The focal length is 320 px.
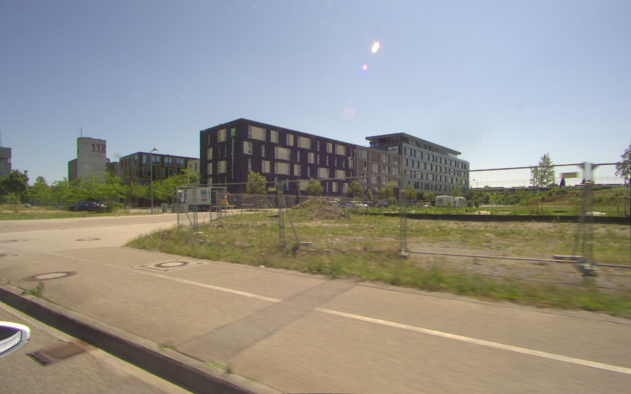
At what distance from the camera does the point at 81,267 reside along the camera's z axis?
6697 mm

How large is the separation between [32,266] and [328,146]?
72.9 meters

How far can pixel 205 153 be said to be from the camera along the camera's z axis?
68.6 meters

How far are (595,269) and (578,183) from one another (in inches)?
60.5

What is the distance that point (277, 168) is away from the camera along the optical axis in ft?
217

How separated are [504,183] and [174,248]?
8165 millimetres

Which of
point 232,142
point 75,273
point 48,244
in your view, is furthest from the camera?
point 232,142

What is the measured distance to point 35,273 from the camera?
6.17 m

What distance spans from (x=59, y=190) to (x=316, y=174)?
56.6 m

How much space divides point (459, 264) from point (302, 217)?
1841 centimetres

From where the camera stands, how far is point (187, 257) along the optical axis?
313 inches

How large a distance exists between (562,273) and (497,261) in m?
1.11

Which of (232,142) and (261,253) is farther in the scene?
(232,142)

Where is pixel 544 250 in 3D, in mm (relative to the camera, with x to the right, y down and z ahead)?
(6661, 1316, 9393)

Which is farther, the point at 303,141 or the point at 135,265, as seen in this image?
the point at 303,141

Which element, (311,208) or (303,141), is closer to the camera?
(311,208)

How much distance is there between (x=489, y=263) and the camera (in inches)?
281

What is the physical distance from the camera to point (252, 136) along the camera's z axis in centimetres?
6134

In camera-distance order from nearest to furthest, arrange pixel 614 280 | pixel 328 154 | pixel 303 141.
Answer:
pixel 614 280 → pixel 303 141 → pixel 328 154

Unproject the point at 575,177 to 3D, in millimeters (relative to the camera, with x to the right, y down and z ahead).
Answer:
(4949, -474, 6153)

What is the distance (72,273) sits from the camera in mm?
6094

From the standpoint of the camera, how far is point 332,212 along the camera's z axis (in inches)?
1038

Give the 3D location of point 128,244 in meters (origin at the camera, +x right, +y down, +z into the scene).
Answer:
(-5.87, 1.26, 10.13)
